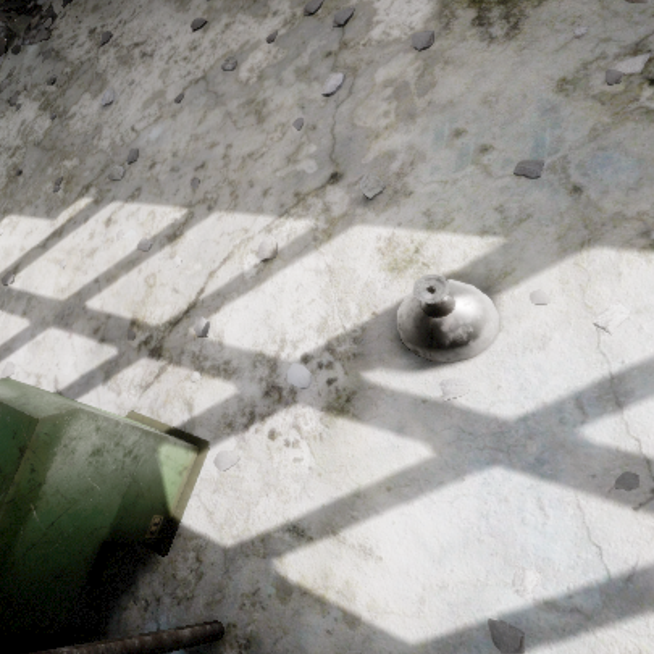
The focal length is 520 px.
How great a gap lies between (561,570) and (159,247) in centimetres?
384

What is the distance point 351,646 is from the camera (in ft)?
8.89

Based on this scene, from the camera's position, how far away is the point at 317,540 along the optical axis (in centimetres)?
303

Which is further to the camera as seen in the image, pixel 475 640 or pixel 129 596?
pixel 129 596

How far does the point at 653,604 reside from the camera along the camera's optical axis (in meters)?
2.36

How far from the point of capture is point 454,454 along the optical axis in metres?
2.95

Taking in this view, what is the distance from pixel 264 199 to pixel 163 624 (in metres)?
3.26

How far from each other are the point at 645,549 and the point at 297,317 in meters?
2.41

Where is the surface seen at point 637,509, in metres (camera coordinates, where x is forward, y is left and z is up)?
(2.54, -1.49, -0.90)

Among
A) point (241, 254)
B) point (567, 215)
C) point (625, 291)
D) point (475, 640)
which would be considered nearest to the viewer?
point (475, 640)

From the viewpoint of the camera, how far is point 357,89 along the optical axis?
4351 millimetres

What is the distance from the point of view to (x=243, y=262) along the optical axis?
13.5ft

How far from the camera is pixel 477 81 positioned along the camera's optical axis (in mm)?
3935

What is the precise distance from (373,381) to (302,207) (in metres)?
1.55

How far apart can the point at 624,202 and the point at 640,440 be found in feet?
4.45

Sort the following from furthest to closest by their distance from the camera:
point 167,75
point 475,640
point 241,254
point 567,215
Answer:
1. point 167,75
2. point 241,254
3. point 567,215
4. point 475,640

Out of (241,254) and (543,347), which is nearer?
(543,347)

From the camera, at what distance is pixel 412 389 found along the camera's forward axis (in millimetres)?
3200

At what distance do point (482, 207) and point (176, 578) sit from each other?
317cm

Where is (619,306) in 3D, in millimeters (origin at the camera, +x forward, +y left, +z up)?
(2948, -1538, 83)

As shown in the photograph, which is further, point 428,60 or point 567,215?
point 428,60

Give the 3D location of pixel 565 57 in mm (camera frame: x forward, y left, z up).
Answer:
(3736, -1493, 1669)

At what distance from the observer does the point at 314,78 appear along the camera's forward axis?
15.1 feet
